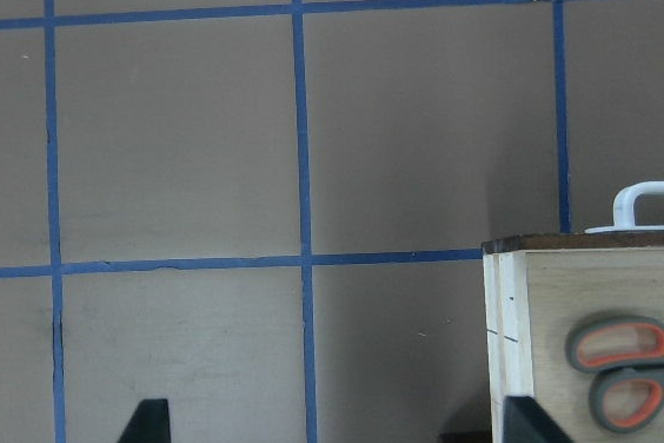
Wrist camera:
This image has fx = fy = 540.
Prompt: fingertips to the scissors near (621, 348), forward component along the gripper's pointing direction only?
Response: Estimated 22.1 cm.

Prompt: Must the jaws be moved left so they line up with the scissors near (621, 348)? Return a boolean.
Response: false

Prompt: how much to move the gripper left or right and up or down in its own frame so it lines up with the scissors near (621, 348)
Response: The gripper should go 22.3 cm right and 6.2 cm down.

